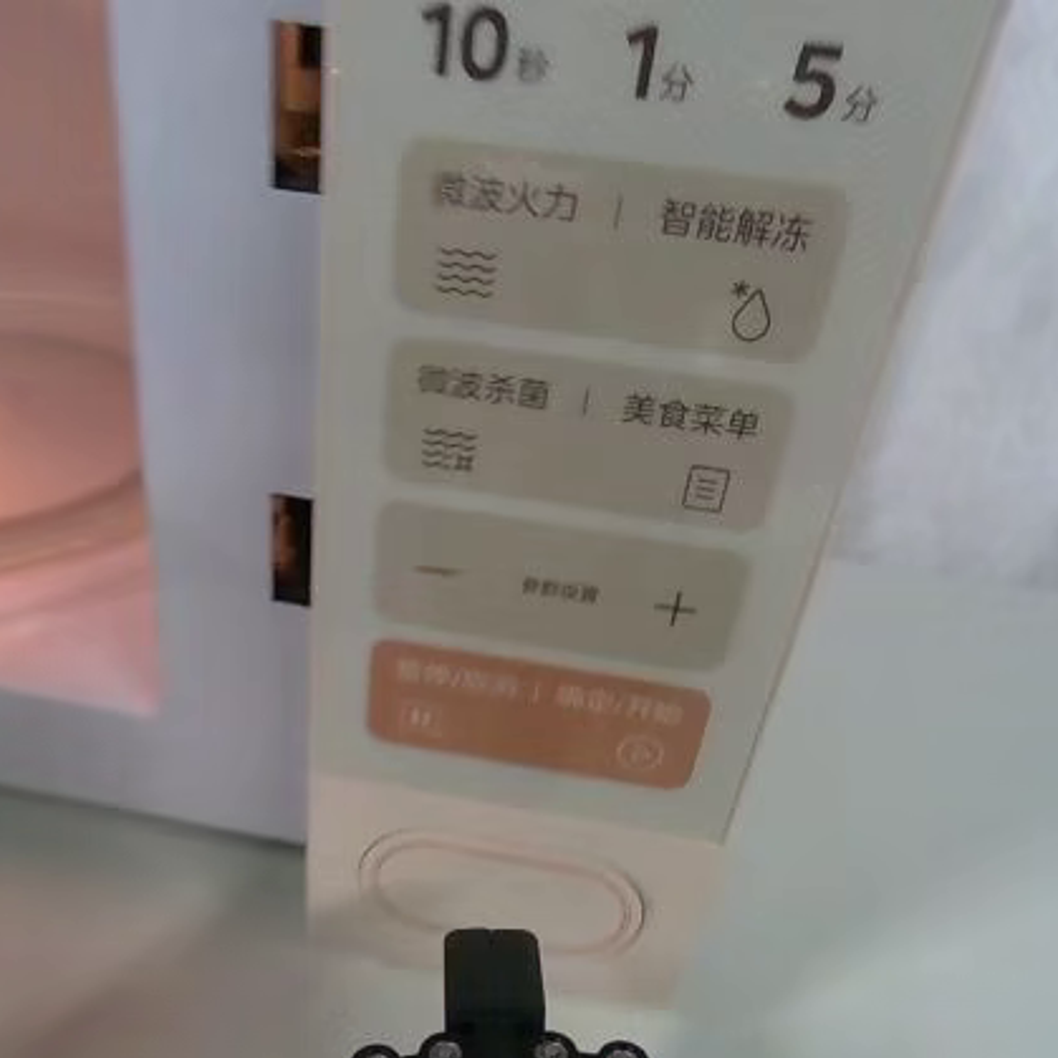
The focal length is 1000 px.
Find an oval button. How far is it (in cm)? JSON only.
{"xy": [438, 882], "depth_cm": 20.0}
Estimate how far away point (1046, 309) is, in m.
0.434
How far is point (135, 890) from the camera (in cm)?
24.1
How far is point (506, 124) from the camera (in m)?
0.125
